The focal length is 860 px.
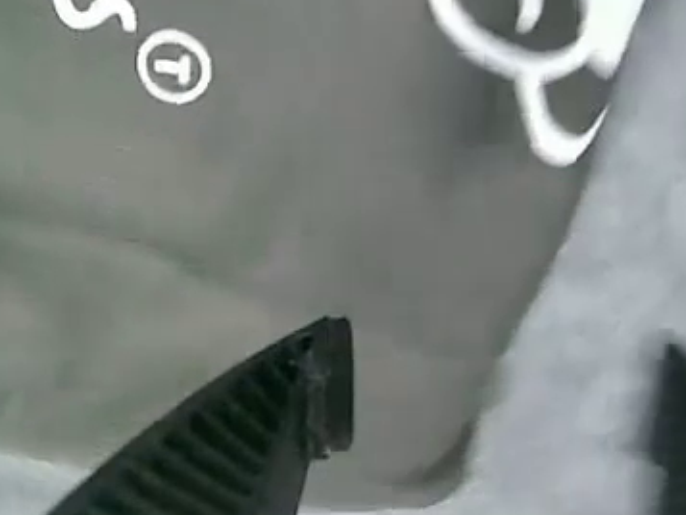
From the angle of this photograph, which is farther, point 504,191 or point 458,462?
point 458,462

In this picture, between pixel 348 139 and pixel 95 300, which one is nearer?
pixel 348 139

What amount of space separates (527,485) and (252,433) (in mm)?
127

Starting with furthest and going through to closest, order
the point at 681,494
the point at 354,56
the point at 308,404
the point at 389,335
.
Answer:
the point at 389,335 > the point at 354,56 > the point at 308,404 > the point at 681,494

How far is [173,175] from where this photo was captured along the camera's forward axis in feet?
0.578

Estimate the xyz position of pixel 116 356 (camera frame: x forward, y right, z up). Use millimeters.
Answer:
(204, -51, -22)

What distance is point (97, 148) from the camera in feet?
0.572

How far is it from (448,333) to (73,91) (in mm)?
92

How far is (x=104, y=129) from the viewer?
0.564ft

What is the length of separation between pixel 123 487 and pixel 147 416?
0.392 feet

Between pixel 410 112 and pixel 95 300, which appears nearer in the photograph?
pixel 410 112

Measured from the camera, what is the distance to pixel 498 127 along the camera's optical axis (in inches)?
6.42

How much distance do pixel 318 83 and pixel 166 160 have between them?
3.5 centimetres

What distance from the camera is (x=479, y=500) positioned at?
0.723 ft

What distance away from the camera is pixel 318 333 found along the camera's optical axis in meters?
0.129

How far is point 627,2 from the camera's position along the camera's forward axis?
14.8 centimetres

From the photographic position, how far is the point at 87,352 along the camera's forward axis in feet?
0.668

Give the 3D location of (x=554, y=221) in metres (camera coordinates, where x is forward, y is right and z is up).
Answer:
(0.173, 0.043, 0.007)

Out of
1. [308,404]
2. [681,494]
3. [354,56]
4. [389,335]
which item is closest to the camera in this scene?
[681,494]

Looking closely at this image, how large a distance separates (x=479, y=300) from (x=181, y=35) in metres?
0.082

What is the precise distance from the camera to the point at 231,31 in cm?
15.8

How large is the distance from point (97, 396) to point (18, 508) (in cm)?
4.7

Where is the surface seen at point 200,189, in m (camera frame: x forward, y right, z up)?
(0.177, -0.029, 0.014)
